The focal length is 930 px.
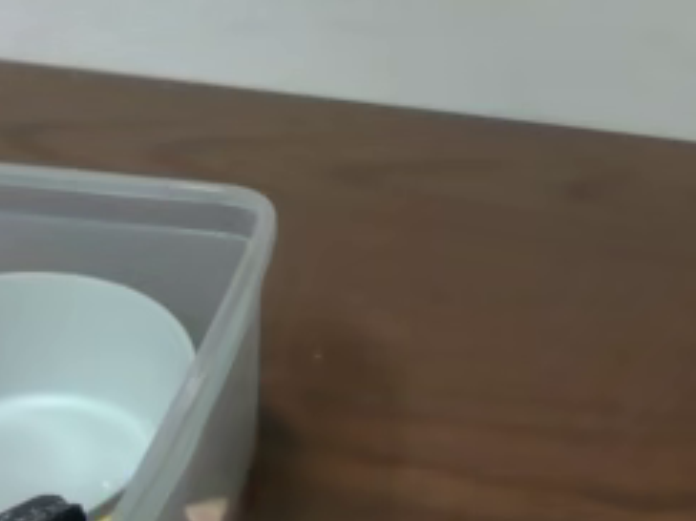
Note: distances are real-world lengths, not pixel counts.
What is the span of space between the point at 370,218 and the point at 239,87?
0.18 metres

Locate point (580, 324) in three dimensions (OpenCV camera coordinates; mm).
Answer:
(107, 30, 419)

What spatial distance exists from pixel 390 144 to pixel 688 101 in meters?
0.19

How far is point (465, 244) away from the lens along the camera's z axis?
0.48 meters

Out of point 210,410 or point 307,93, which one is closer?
point 210,410

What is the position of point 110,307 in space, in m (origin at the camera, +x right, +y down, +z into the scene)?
(-0.073, 0.015, 0.315)

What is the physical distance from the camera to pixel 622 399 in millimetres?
373

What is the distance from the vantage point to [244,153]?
56.4cm

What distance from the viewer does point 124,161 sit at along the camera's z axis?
1.815ft

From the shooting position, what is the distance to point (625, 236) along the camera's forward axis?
48.3cm

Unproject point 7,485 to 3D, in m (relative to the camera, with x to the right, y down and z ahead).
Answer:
(-0.106, 0.072, 0.323)

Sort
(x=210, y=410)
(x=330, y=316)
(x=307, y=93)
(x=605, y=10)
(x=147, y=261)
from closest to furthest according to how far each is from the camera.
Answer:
(x=210, y=410) → (x=147, y=261) → (x=330, y=316) → (x=605, y=10) → (x=307, y=93)

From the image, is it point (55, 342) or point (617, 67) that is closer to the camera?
point (55, 342)

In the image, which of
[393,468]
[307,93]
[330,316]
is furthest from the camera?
[307,93]

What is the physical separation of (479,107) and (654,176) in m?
0.12

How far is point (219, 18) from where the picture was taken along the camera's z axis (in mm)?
599

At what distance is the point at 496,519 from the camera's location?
0.32m

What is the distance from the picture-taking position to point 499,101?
1.909ft

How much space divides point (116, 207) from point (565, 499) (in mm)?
182

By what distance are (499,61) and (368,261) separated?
182 millimetres

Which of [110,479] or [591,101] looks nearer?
[110,479]

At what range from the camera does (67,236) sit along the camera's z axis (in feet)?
1.03

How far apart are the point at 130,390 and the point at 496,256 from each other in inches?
8.33
